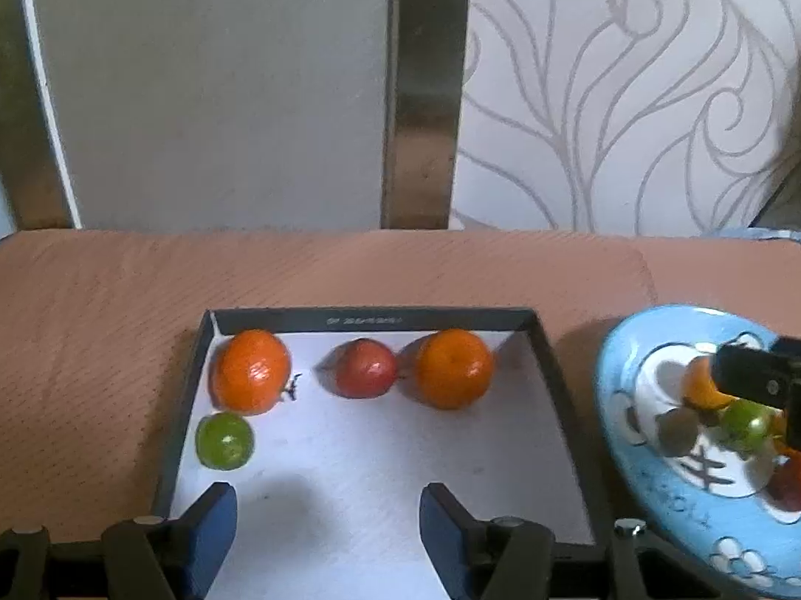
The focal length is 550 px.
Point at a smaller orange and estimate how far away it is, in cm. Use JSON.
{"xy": [455, 365], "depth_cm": 26.4}
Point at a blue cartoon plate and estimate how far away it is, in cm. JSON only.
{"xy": [706, 498], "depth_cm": 23.1}
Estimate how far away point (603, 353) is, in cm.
26.4
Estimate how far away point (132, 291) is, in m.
0.37
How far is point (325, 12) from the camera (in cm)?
34.6
